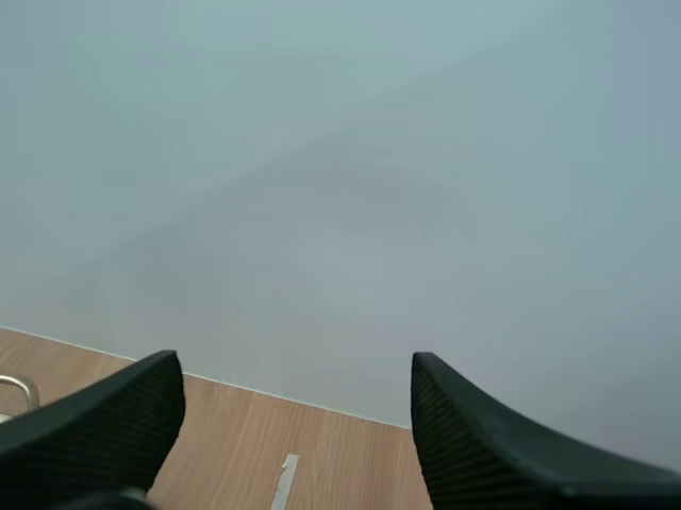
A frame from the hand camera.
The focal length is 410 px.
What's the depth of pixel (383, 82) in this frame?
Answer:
~23.9 cm.
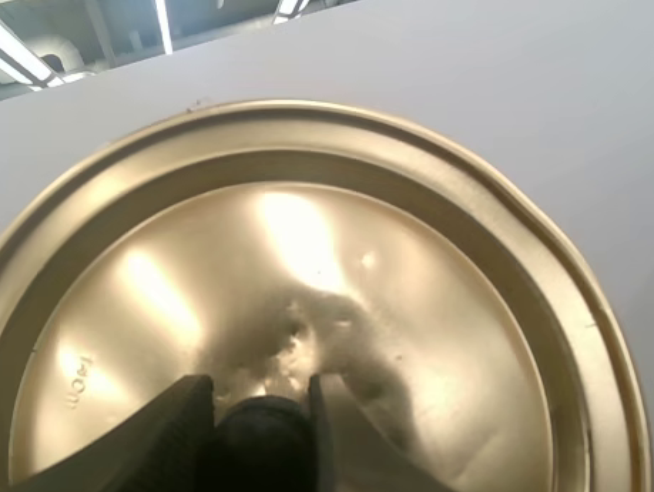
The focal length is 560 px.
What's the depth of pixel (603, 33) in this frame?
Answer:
~56.0 cm.
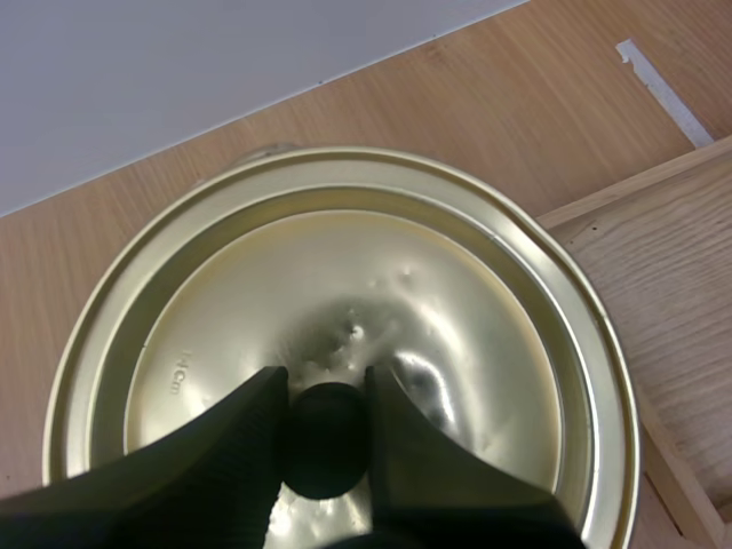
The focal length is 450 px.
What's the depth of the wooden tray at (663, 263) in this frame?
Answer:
~23.1 cm.
